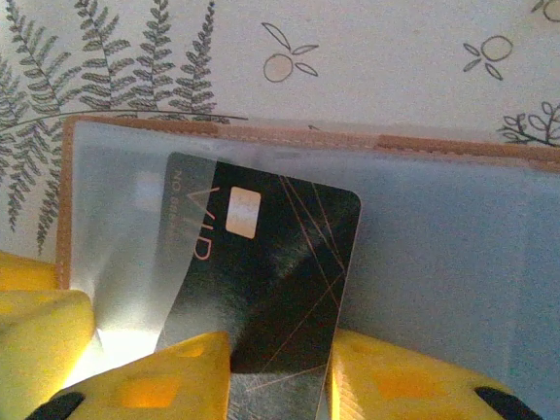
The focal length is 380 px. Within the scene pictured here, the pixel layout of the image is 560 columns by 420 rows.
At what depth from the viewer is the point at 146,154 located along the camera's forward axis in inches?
4.19

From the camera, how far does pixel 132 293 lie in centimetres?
11.3

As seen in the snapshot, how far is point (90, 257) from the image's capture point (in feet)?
0.404

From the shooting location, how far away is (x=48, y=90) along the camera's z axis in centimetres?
13.8

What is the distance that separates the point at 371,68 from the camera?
0.307 ft

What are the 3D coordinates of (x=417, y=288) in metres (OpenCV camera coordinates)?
(0.031, 0.017, 0.085)

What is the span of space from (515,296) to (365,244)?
1.28 inches

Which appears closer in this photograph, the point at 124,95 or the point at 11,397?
the point at 11,397

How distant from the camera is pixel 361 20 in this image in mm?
94

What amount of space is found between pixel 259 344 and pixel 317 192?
0.040m

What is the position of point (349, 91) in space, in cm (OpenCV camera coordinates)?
(1.8, -3.0, 9.6)

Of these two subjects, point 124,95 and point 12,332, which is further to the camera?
point 124,95

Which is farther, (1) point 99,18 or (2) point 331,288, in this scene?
(1) point 99,18

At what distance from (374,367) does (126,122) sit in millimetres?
104

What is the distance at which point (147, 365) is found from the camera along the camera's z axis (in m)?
0.073

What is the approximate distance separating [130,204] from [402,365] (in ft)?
0.274

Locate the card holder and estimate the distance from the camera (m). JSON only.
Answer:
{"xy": [464, 256], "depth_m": 0.082}

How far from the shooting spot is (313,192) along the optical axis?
8.2cm
